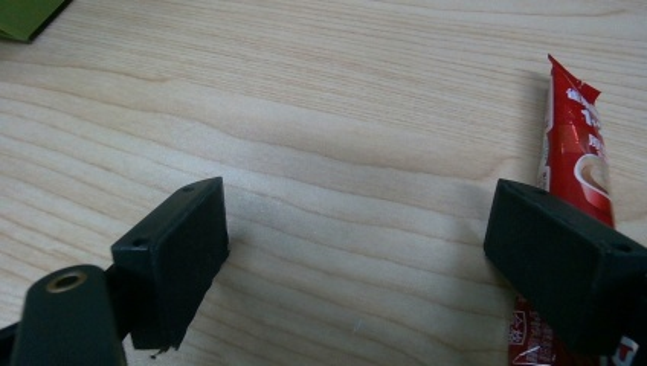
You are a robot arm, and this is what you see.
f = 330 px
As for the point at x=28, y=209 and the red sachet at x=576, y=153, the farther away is the point at x=28, y=209.
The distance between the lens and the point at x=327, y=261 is 3.9 inches.
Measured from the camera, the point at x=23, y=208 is 4.3 inches away.
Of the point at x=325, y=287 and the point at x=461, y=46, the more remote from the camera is the point at x=461, y=46.
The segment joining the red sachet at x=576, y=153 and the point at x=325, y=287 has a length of 3.0 inches.
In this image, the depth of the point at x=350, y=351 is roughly 3.5 inches.
